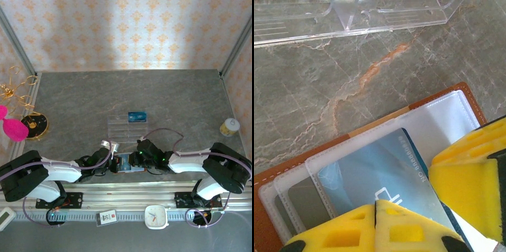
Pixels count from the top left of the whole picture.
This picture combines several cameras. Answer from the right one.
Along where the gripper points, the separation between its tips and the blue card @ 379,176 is 0.016 m.
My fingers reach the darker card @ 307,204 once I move 0.030 m to the left, 0.006 m up and 0.001 m back.
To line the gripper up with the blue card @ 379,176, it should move 0.000 m to the right and 0.007 m up.
